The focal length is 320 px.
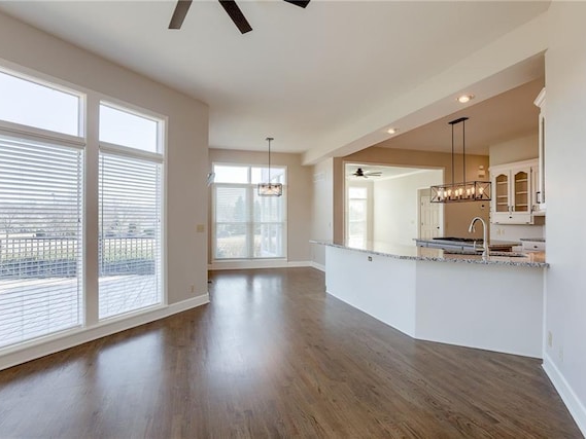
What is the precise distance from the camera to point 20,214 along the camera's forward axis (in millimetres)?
2838

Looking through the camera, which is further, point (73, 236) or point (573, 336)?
point (73, 236)

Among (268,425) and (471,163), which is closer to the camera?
(268,425)

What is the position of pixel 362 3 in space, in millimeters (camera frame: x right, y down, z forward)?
(542, -1707, 2571)

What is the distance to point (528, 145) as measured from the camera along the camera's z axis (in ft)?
20.2

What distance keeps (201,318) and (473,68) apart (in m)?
4.21

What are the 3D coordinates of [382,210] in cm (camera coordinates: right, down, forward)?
(333, -35, 1219)

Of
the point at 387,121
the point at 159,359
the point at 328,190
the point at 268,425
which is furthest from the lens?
the point at 328,190

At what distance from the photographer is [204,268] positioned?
16.0 feet

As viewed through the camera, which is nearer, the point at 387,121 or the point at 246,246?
the point at 387,121

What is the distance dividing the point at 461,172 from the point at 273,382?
296 inches

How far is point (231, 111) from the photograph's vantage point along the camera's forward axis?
16.9 feet

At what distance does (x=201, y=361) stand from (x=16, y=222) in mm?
2060

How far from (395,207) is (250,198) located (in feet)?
18.5

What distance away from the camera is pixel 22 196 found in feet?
9.35

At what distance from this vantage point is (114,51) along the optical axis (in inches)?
131

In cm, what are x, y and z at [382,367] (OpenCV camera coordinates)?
(77, 128, 282)

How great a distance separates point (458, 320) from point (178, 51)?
397 centimetres

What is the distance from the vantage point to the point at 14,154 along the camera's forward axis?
9.20 feet

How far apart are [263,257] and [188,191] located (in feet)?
13.5

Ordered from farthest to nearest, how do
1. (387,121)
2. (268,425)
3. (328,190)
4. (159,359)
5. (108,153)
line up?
(328,190) > (387,121) > (108,153) > (159,359) > (268,425)

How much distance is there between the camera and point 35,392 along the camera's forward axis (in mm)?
2338

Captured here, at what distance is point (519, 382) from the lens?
8.39 feet
